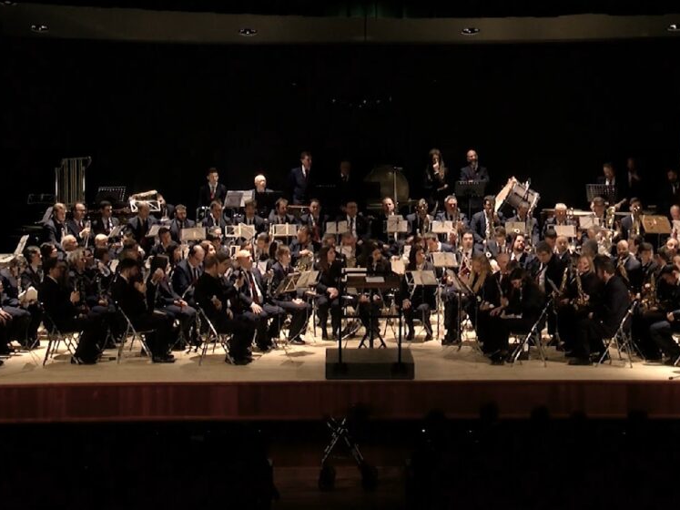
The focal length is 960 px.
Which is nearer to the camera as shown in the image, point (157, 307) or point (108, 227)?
point (157, 307)

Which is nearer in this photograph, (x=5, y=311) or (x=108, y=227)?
(x=5, y=311)

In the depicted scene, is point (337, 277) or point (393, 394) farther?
point (337, 277)

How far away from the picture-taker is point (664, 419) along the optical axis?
1015 centimetres

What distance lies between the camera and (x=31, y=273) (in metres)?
12.2

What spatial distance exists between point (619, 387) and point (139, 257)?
5975 millimetres

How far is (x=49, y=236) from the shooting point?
14661 mm

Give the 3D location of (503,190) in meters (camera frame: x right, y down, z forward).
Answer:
(2.64, -1.04, 15.51)

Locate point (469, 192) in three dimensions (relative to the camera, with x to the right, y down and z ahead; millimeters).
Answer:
(2130, -1028, 15858)

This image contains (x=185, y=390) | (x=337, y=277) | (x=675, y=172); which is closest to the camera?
(x=185, y=390)

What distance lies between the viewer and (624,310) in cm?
1120

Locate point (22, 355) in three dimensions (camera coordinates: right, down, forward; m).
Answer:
(-3.88, 1.23, 11.85)

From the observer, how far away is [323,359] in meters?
11.6

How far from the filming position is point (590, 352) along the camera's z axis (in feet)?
37.9

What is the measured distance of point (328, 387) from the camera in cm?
1024

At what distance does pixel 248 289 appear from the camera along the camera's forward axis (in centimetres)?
1214

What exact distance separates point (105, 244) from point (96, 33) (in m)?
5.06

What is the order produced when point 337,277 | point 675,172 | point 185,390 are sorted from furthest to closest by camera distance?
point 675,172, point 337,277, point 185,390

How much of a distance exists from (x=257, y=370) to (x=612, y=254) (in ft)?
18.3

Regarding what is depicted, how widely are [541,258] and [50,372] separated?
6013mm

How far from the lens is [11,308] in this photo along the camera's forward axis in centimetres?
1186

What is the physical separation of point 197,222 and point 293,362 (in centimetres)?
461

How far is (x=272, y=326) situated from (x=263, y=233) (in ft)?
6.75
